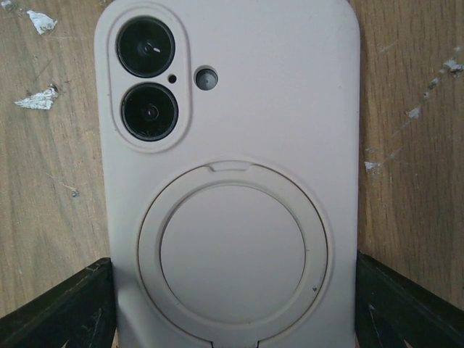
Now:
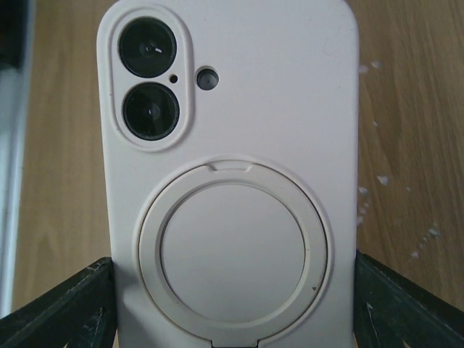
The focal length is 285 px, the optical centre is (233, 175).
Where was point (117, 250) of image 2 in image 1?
moved
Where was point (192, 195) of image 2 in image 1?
moved
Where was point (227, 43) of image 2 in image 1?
moved
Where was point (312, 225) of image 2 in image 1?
moved
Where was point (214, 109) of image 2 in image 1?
moved
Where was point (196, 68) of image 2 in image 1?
moved
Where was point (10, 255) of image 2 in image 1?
out of view
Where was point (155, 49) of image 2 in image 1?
moved
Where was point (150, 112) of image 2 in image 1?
moved
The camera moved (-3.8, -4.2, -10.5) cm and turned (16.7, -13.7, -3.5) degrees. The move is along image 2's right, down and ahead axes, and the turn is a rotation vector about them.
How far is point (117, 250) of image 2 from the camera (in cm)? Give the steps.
Match in image 1: it moved, so can't triangulate
Depth ≈ 8.4 cm
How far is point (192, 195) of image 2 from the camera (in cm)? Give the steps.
Match in image 1: it moved, so can't triangulate
Depth ≈ 8.3 cm
